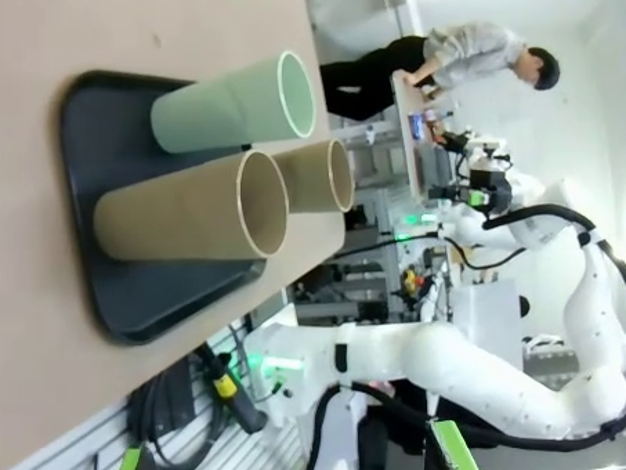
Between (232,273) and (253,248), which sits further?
(232,273)

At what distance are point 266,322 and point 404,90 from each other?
5.011ft

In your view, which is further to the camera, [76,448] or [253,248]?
[76,448]

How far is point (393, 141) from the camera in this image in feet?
7.56

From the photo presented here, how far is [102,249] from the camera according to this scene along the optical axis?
1.404 feet

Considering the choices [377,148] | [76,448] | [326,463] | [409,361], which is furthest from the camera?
[377,148]

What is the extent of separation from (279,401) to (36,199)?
691mm

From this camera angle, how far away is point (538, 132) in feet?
14.80

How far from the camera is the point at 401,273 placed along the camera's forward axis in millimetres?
2254

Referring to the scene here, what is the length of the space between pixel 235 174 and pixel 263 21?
0.57 m

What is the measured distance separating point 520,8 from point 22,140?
443.2 cm

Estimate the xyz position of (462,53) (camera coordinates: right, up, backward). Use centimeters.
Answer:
(71.9, 86.1, -222.4)

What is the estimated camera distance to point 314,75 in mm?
1045

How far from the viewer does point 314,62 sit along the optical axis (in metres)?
1.05

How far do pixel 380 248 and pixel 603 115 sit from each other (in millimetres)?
3495

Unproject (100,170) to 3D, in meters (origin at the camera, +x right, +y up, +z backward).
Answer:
(-0.195, 0.061, -0.434)

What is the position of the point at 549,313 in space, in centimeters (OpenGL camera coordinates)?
(239.6, -75.7, -466.5)

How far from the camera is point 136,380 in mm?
452

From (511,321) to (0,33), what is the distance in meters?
2.40

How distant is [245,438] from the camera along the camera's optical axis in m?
0.90

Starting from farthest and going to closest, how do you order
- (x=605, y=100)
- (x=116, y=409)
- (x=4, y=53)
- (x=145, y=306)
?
(x=605, y=100) → (x=116, y=409) → (x=145, y=306) → (x=4, y=53)

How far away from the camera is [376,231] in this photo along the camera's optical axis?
7.775 feet

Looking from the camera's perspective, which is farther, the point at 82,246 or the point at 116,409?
the point at 116,409
